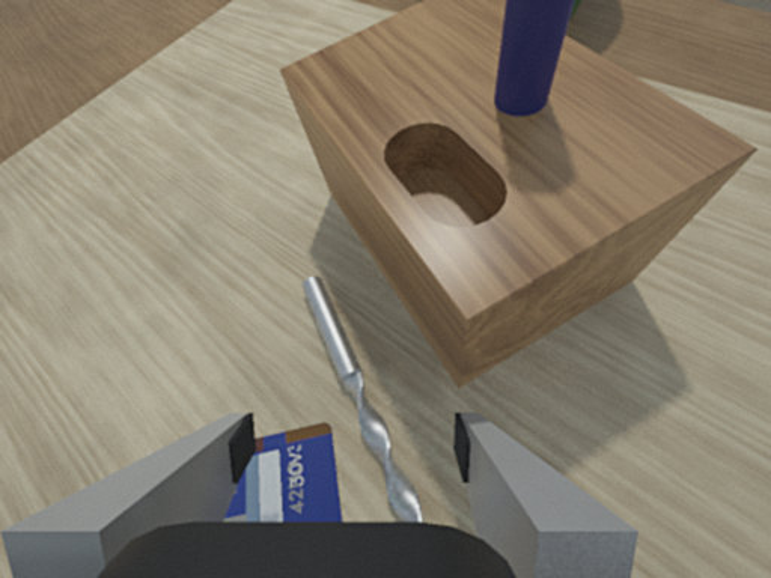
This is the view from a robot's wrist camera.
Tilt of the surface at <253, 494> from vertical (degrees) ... 90
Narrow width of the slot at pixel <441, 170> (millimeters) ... 24
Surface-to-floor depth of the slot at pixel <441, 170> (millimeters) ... 19
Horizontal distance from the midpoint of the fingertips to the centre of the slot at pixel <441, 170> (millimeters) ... 72
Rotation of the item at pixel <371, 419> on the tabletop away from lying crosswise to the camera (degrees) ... 65
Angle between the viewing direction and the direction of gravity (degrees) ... 29
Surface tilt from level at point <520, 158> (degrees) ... 0
